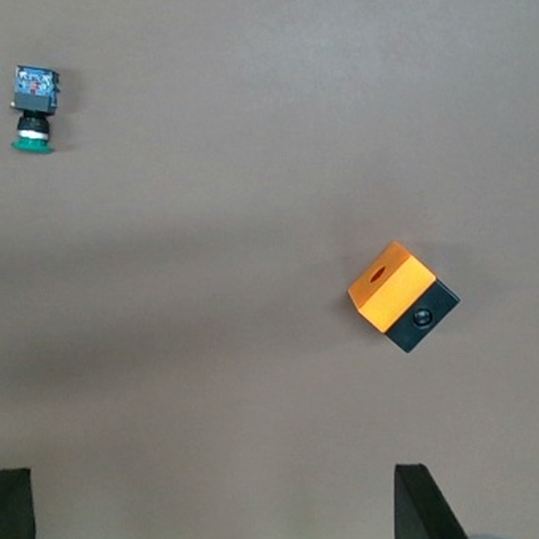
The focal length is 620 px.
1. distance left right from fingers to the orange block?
5.7 in right.
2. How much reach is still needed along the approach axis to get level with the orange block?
Approx. 15.7 in.
